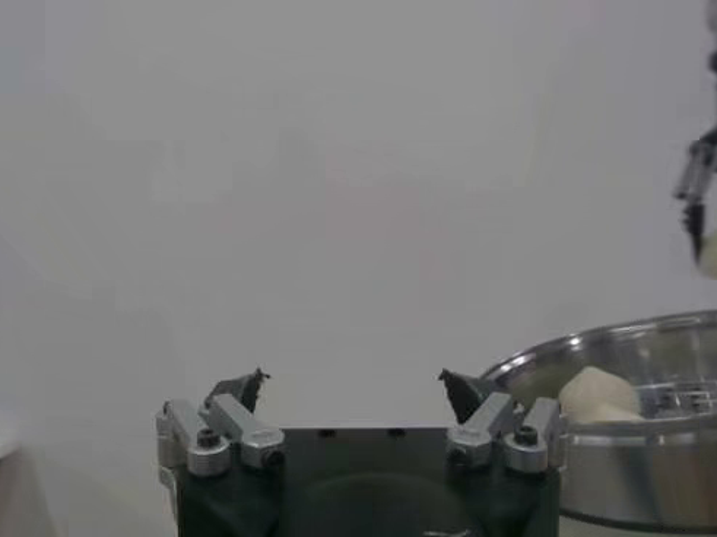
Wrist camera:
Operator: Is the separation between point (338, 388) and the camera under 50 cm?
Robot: no
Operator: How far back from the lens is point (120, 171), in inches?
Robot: Looks like 26.7 in.
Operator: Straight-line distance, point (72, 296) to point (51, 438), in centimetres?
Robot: About 22.1 cm apart.
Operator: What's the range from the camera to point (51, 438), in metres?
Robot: Somewhere near 0.698 m.
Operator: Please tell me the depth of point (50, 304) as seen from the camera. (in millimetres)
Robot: Around 688 mm.
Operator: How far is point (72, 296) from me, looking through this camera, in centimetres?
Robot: 68.8 cm, roughly.
